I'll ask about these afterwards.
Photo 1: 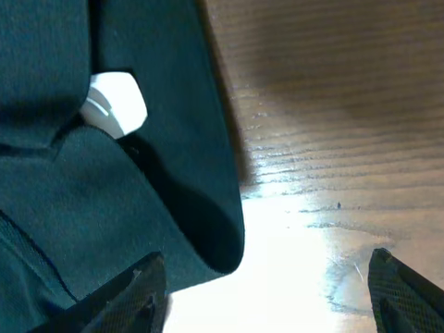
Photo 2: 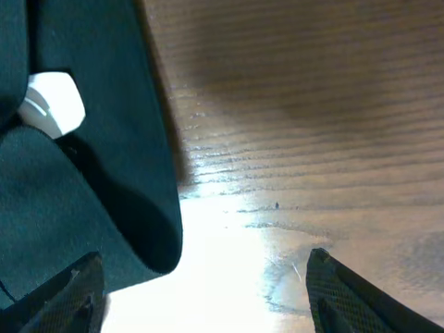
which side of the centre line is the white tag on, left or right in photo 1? left
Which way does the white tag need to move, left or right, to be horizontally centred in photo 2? right
